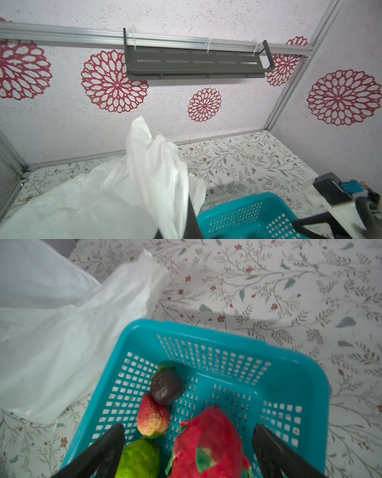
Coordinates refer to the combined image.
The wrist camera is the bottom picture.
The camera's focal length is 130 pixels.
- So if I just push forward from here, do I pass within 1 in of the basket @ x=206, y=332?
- No.
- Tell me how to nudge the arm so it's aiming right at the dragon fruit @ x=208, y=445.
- Right: 0.9 in, down: 2.4 in.
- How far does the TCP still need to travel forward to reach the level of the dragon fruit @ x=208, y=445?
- About 1.1 in.
